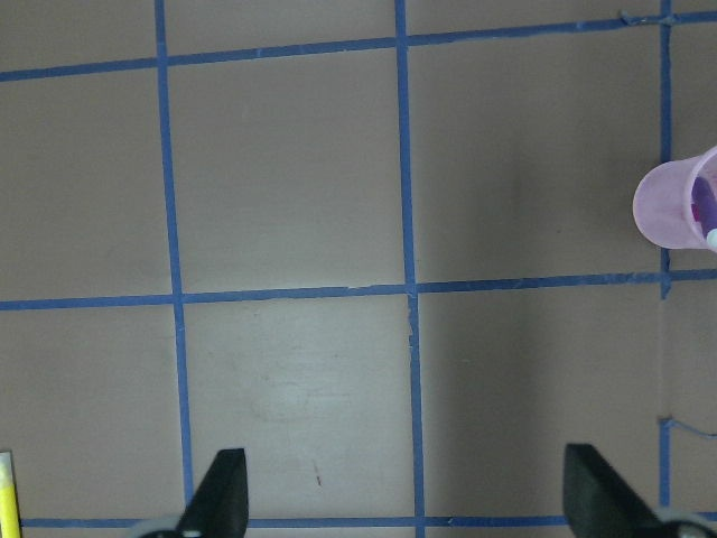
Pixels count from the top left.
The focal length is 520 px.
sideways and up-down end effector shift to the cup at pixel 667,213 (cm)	right by 23.9, up by 7.4
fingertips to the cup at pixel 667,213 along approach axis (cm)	28.3
